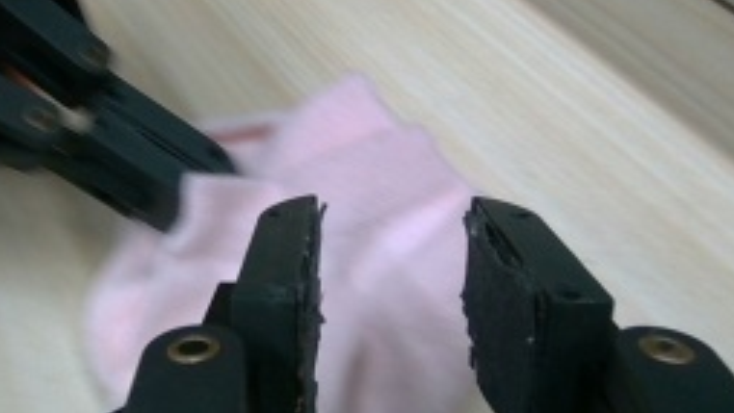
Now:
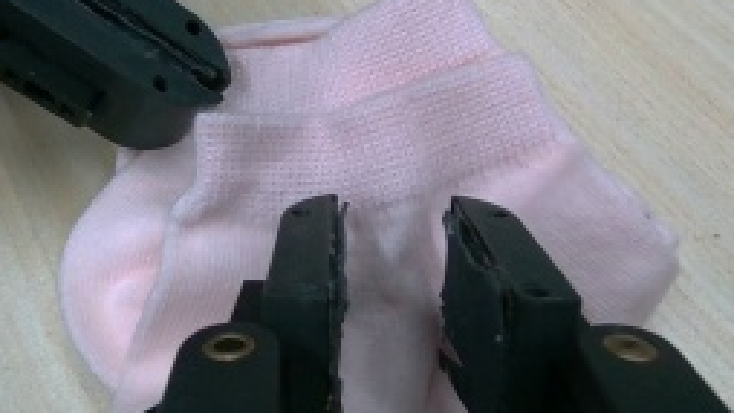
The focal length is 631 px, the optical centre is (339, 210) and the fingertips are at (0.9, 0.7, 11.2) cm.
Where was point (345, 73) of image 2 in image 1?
[295, 147]
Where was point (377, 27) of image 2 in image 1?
[323, 117]
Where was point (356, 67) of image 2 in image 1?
[303, 142]
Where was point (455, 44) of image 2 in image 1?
[369, 121]
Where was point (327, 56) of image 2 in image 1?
[289, 139]
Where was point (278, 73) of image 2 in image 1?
[254, 153]
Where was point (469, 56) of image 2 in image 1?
[380, 128]
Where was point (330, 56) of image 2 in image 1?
[291, 139]
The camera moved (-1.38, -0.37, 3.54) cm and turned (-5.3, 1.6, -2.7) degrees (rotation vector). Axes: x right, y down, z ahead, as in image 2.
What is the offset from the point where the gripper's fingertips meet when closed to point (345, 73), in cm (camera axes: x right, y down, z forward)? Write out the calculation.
Match in image 1: (295, 147)
Lens distortion: small
Without the rotation = (295, 147) rotated by (5.3, -1.6, 2.7) degrees = (281, 85)
Shift in x = 281 - 345 = -64 px
Pixels from centre = 281 - 339 = -58 px
Depth = (focal length × move right - pixels from centre × move ahead) / shift = (631 × (-1.38) - (-58) × 3.54) / (-64) = (-870.78 - (-205.32)) / (-64) = -665.46 / (-64) = 10.4 cm
Right of the camera = (x - centre x) × depth / focal length = (345 - 339) × 10.4 / 631 = 0.1 cm
Down from the camera = (y - centre y) × depth / focal length = (73 - 210) × 10.4 / 631 = -2.3 cm
From the fingertips = (right, down, depth) - fingertips = (0.1, -2.3, 10.4) - (0.9, 0.7, 11.2) = (-0.8, -3.0, -0.8) cm
Would the fingertips close on that exact spot? no
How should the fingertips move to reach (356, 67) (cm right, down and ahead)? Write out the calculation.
Match in image 1: (303, 142)
Lens distortion: small
Without the rotation = (303, 142) rotated by (5.3, -1.6, 2.7) degrees = (289, 80)
Shift in x = 289 - 356 = -67 px
Pixels from centre = 289 - 339 = -50 px
Depth = (focal length × move right - pixels from centre × move ahead) / shift = (631 × (-1.38) - (-50) × 3.54) / (-67) = (-870.78 - (-177)) / (-67) = -693.78 / (-67) = 10.4 cm
Right of the camera = (x - centre x) × depth / focal length = (356 - 339) × 10.4 / 631 = 0.3 cm
Down from the camera = (y - centre y) × depth / focal length = (67 - 210) × 10.4 / 631 = -2.4 cm
From the fingertips = (right, down, depth) - fingertips = (0.3, -2.4, 10.4) - (0.9, 0.7, 11.2) = (-0.6, -3.1, -0.8) cm
Would the fingertips close on that exact spot? no
